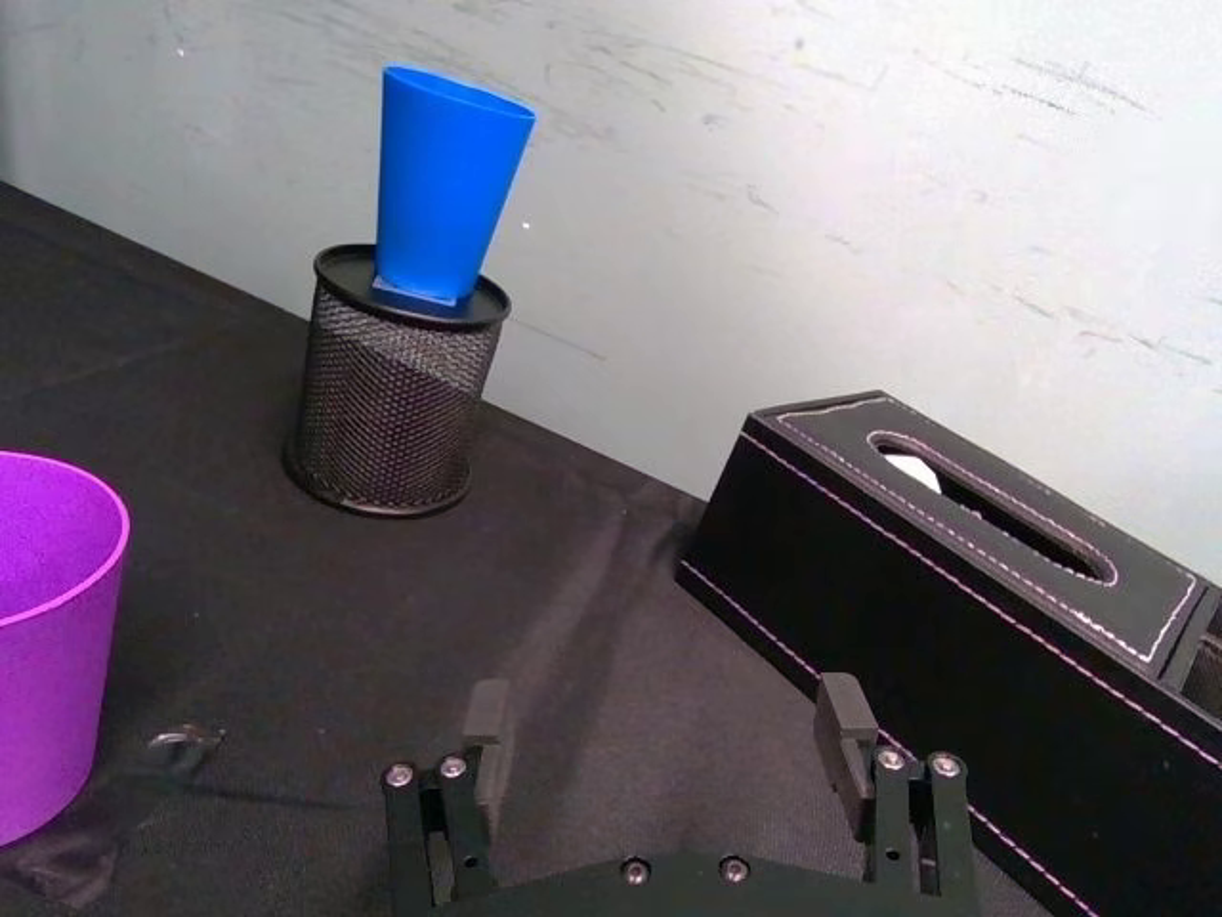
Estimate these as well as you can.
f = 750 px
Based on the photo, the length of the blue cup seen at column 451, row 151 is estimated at 95 mm.
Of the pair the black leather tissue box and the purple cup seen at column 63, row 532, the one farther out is the black leather tissue box.
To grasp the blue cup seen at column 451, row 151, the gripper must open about 51 mm.
